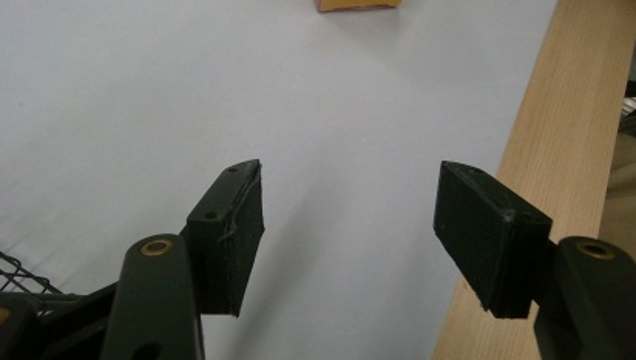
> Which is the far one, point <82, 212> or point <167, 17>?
point <167, 17>
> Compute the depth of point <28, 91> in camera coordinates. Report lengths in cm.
15.7 cm
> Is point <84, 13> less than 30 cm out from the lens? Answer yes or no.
yes
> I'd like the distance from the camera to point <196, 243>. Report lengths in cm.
7.1 cm
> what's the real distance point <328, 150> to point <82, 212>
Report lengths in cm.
11.3 cm
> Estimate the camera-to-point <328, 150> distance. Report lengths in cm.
16.9 cm
